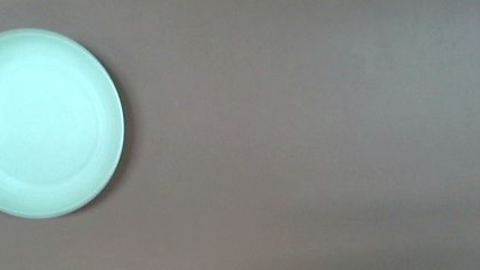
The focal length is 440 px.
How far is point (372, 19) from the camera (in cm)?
52.9
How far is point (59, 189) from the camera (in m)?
0.564
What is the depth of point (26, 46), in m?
0.538
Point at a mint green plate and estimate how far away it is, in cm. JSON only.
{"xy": [33, 121], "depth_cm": 55.6}
